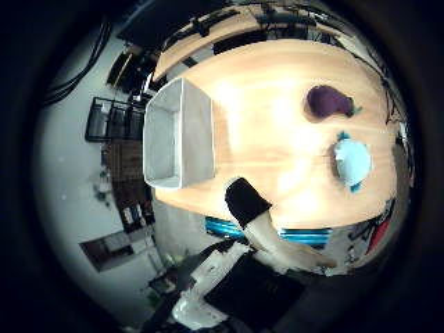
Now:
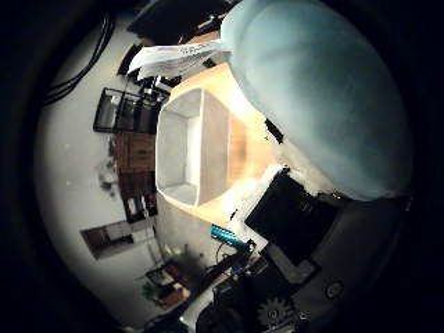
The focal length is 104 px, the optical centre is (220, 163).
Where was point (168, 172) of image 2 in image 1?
[156, 165]
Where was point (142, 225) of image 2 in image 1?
[140, 234]
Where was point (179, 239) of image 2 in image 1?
[179, 246]
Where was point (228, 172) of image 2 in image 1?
[213, 156]
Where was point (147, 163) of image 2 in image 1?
[140, 170]
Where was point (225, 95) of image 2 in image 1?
[206, 87]
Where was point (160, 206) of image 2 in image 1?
[156, 214]
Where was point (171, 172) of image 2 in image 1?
[159, 165]
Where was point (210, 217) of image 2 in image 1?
[201, 208]
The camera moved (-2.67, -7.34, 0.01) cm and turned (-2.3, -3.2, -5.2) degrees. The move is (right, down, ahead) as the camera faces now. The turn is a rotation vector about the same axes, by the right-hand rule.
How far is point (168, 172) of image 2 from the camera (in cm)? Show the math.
Match in image 1: (156, 165)
Lens distortion: too large to triangulate
Depth by eye ≈ 42.0 cm
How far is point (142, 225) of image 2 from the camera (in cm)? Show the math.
Match in image 1: (140, 234)
Lens distortion: too large to triangulate
Depth by eye ≈ 204.4 cm
